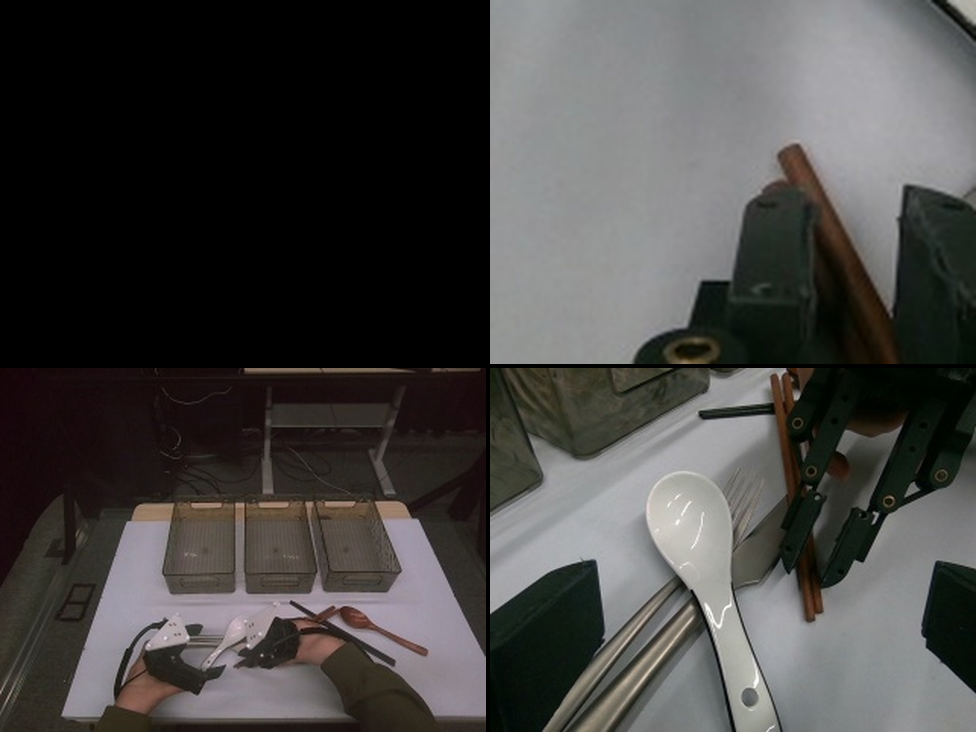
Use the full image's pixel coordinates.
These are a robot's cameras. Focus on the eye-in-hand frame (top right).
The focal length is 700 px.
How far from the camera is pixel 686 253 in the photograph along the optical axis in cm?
10.0

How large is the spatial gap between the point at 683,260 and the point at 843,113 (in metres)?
0.04

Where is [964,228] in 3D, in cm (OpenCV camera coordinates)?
(2.8, 0.6, 8.2)

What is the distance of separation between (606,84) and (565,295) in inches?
1.52

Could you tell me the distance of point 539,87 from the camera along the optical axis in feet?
0.41

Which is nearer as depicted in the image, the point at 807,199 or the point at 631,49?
the point at 807,199

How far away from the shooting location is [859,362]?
0.293ft

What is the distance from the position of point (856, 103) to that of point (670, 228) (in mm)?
41

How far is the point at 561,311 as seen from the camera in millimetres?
103

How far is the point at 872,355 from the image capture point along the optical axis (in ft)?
0.29

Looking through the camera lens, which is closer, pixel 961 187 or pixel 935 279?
pixel 935 279

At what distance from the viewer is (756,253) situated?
78mm

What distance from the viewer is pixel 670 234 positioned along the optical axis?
0.343 feet

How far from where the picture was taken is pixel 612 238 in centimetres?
11.3

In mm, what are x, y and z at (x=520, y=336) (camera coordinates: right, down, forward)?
(-30, 22, 100)

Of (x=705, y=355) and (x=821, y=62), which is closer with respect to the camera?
(x=705, y=355)

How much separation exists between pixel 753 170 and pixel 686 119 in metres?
0.02

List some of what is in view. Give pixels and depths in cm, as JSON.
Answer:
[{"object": "brown chopsticks", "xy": [875, 352], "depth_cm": 8.9}]
